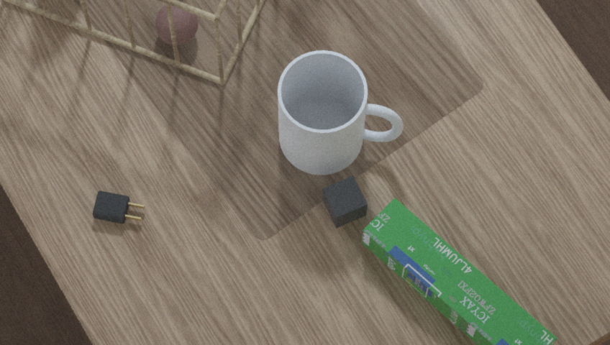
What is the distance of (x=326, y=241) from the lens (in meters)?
1.577

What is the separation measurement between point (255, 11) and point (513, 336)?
41.9 centimetres

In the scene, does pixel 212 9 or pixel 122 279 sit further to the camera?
pixel 212 9

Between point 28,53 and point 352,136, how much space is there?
1.142 ft

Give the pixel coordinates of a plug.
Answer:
(114, 208)

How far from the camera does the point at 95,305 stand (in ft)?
5.099

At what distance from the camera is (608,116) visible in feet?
5.330

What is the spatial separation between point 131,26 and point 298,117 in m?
0.185

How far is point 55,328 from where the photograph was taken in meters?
2.441

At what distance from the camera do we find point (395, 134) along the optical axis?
1.560 meters

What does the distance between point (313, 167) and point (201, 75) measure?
0.496 feet

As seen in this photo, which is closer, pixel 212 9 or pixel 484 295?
pixel 484 295

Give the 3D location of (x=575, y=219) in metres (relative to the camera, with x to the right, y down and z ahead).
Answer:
(0.260, 0.045, 1.586)

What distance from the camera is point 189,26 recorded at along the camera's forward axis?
1619 mm

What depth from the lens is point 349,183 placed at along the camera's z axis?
1564 millimetres

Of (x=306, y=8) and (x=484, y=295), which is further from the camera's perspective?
(x=306, y=8)

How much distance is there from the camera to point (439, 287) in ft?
4.995

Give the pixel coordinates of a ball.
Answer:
[180, 24]

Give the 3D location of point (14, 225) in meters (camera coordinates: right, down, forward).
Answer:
(-0.440, 0.080, 2.498)
